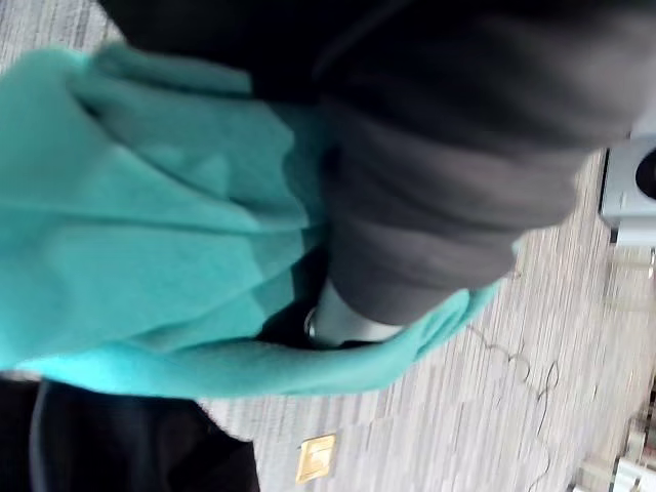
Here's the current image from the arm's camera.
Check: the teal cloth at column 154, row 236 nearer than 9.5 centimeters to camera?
yes

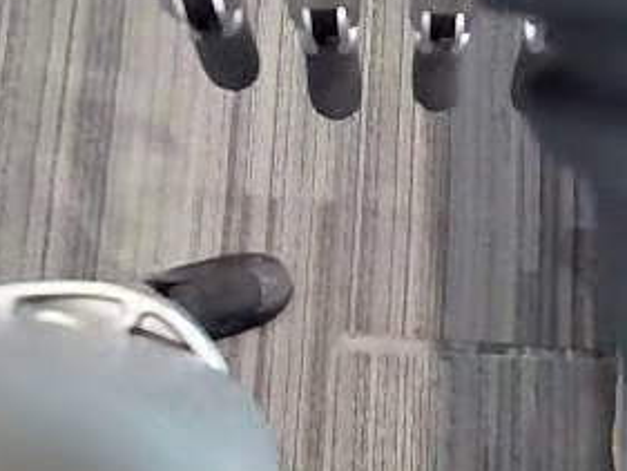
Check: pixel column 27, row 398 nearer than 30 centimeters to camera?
yes

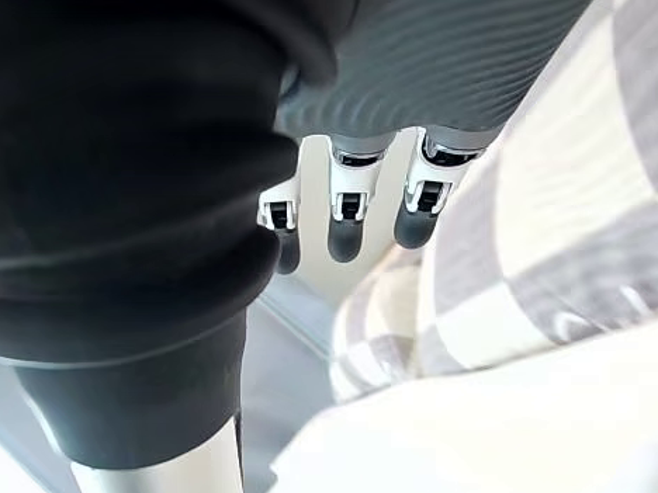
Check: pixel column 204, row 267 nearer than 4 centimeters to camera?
no

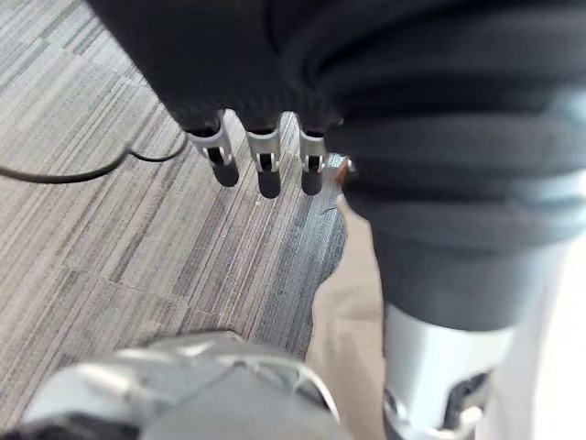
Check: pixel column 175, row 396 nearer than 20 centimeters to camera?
yes

